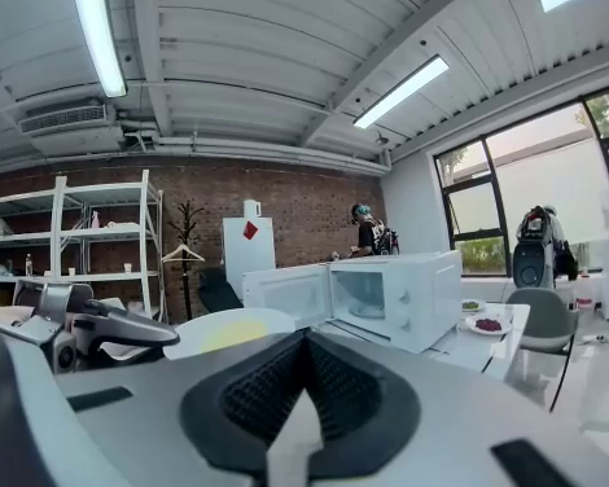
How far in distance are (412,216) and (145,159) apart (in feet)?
13.57

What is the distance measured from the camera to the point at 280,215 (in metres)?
2.69

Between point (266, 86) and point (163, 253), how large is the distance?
2.19 meters

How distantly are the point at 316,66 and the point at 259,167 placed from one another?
4.968 feet

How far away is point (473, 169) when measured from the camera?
2273mm

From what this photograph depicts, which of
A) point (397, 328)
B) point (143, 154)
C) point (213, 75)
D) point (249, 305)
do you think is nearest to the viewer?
point (397, 328)

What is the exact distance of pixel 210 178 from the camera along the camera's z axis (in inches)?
91.21

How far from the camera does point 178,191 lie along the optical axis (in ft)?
6.98

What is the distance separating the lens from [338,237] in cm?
304.7

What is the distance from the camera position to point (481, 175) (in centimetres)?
219.2

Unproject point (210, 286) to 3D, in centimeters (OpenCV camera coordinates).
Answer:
(-67.0, 31.5, 130.5)

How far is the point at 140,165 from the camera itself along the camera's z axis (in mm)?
1929

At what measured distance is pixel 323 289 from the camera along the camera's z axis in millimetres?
746

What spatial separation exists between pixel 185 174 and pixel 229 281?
1.54 meters

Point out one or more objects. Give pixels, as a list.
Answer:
- plate [229, 327]
- microwave [376, 292]

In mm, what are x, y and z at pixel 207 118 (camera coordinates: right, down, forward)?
(-1187, -1524, 1986)

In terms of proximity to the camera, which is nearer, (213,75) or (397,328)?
(397,328)

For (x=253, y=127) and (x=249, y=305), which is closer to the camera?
(x=249, y=305)
